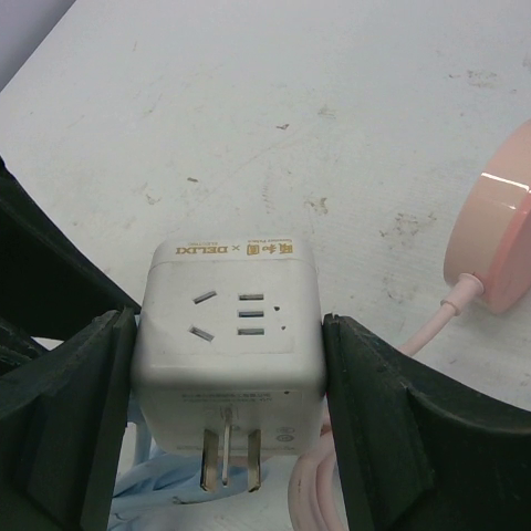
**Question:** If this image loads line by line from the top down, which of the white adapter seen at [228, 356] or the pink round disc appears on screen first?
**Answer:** The pink round disc.

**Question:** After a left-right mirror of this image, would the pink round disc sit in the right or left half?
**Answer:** Left.

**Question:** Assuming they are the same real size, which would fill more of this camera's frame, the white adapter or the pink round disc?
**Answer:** The white adapter.

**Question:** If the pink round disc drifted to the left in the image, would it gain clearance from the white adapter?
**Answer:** No.

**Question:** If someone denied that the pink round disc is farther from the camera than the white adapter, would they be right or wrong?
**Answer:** Wrong.

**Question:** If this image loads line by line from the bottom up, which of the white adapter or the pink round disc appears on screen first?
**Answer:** The white adapter.

